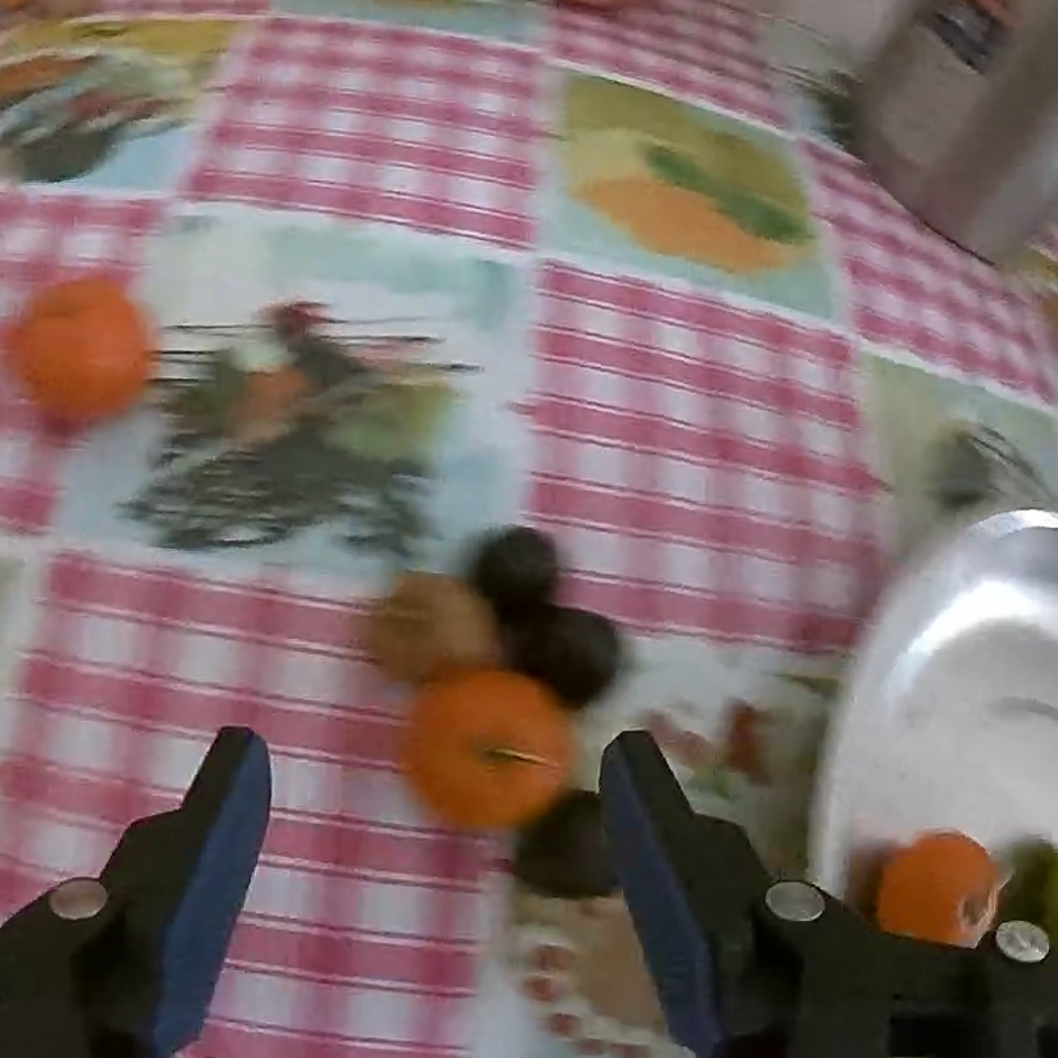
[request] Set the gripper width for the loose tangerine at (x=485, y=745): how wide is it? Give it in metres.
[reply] Best guess: 0.04 metres.
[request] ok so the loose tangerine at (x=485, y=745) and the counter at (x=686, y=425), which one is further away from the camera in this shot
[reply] Probably the counter.
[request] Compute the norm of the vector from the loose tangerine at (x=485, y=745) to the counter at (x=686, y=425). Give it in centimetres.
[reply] It's about 12 centimetres.
